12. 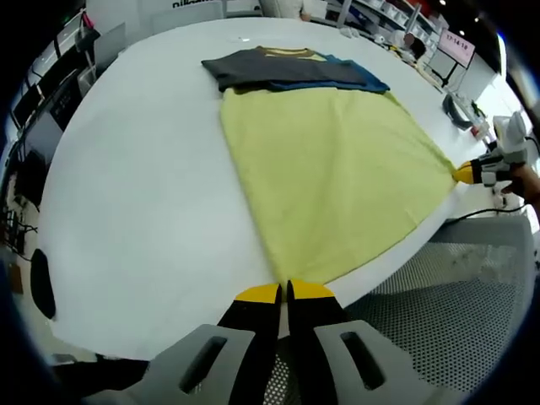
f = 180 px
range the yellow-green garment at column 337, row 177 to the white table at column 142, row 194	0.191 metres
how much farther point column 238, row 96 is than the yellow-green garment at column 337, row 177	0.033 metres
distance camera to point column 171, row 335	0.096 metres
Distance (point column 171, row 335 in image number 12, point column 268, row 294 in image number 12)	0.097 metres
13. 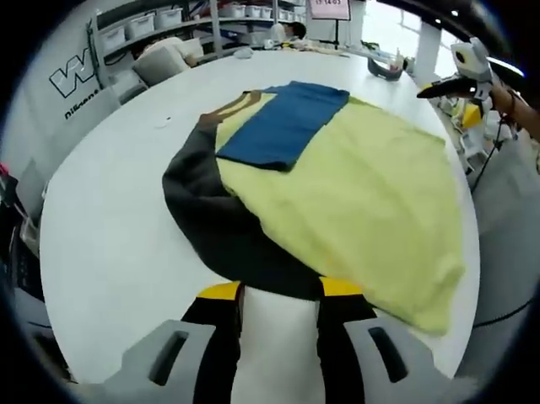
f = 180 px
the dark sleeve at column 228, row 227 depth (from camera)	0.138 metres
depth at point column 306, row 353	0.092 metres
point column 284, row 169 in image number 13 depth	0.186 metres
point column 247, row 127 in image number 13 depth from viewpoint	0.230 metres
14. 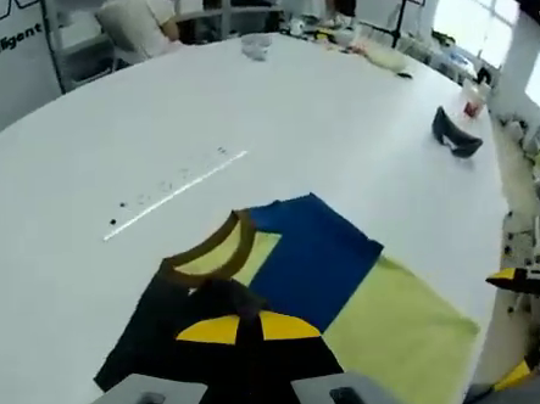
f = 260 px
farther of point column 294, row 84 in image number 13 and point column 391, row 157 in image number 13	Point column 294, row 84 in image number 13
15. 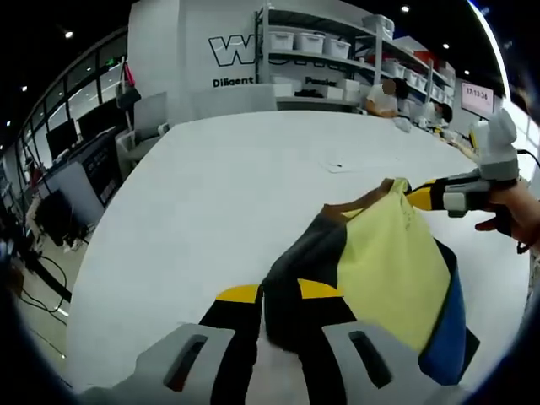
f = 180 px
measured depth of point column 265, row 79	1.541 metres
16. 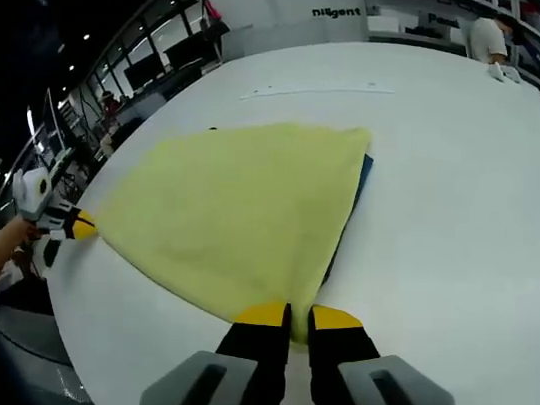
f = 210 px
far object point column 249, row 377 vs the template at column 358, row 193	The template at column 358, row 193
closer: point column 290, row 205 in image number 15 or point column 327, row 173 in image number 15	Point column 290, row 205 in image number 15
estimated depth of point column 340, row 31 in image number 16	1.675 metres
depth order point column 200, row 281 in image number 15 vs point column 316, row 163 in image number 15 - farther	Point column 316, row 163 in image number 15
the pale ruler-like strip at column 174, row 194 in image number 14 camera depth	0.381 metres
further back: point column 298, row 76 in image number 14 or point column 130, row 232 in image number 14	Point column 298, row 76 in image number 14
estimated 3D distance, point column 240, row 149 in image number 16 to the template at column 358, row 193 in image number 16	0.141 metres
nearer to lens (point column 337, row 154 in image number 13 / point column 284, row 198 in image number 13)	Point column 284, row 198 in image number 13
